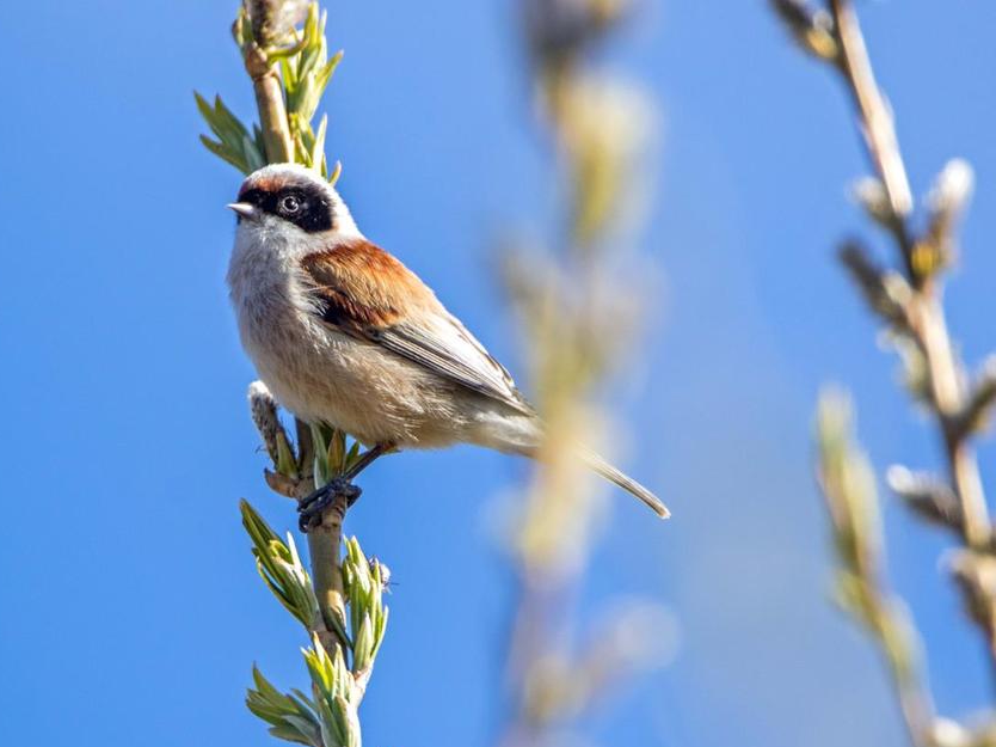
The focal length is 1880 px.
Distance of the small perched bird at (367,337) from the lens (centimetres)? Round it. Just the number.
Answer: 35
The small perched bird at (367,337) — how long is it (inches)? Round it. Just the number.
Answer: 4
